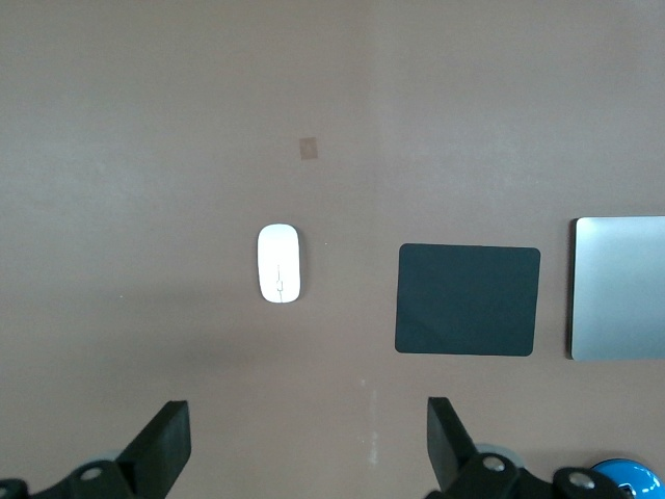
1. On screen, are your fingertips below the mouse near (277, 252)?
yes
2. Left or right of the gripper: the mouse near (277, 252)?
left
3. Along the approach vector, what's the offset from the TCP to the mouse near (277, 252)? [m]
0.412m
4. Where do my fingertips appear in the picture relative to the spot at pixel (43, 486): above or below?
above
